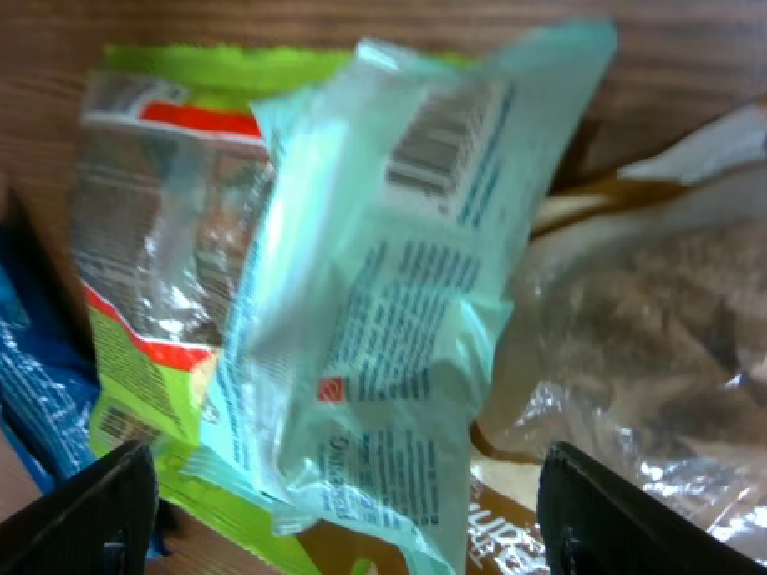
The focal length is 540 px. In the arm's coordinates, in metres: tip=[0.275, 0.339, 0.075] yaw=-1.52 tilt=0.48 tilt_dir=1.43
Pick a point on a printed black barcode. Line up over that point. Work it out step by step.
Printed black barcode: at (121, 425)
Going straight down, the gripper lands at: (405, 388)
Offset right in the image ≈ -0.137 m
Offset up in the image ≈ -0.074 m
Image right, in the arm's axes = (cos(yaw), sin(yaw)) = (cos(-1.52), sin(-1.52)) = (0.051, -0.999)
Image up, in the arm's axes = (-sin(yaw), cos(yaw)) = (0.999, 0.051)
Move = offset right · image right + offset up · image up = -0.137 · (0.051, -0.999) + (-0.074) · (0.999, 0.051) = (-0.081, 0.133) m
Goal = tip + move = (0.275, 0.339) + (-0.081, 0.133) = (0.194, 0.472) m
Distance to move = √((-0.081)² + 0.133²) = 0.156 m
Lined up already (within 0.02 m)? 0.156 ≥ 0.02, so no
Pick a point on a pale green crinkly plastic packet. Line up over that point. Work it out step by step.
Pale green crinkly plastic packet: at (418, 149)
Going straight down, the gripper lands at: (405, 388)
Offset right in the image ≈ 0.002 m
Offset up in the image ≈ 0.052 m
Image right, in the arm's axes = (cos(yaw), sin(yaw)) = (cos(-1.52), sin(-1.52)) = (0.051, -0.999)
Image up, in the arm's axes = (-sin(yaw), cos(yaw)) = (0.999, 0.051)
Move = offset right · image right + offset up · image up = 0.002 · (0.051, -0.999) + 0.052 · (0.999, 0.051) = (0.052, 0.001) m
Goal = tip + move = (0.275, 0.339) + (0.052, 0.001) = (0.327, 0.340) m
Distance to move = √(0.052² + 0.001²) = 0.052 m
Lined up already (within 0.02 m)? 0.052 ≥ 0.02, so no
